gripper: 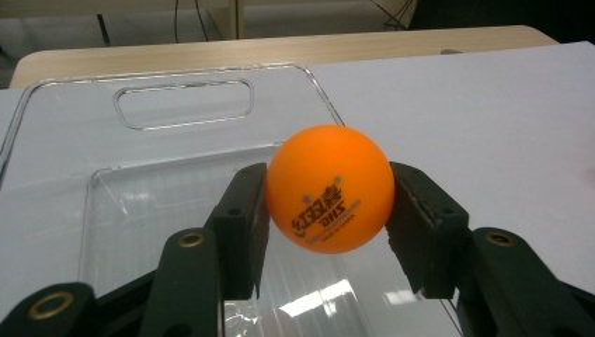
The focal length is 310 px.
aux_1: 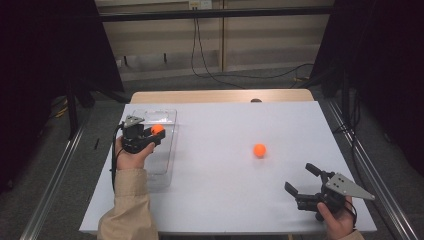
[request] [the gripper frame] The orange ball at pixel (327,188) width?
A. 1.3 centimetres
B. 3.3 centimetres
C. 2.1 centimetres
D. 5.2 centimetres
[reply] B
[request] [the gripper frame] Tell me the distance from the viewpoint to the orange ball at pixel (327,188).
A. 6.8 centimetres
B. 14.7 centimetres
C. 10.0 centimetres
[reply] A
